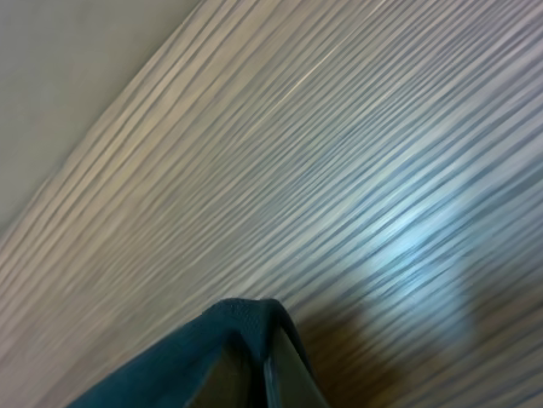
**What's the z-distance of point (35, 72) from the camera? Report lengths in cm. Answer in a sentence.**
As far as I can tell, point (35, 72) is 18.8 centimeters from the camera.

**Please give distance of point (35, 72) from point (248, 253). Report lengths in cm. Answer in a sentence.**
The real-world distance between point (35, 72) and point (248, 253) is approximately 13.9 centimeters.

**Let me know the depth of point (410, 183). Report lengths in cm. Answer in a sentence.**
The camera is separated from point (410, 183) by 14.3 centimeters.

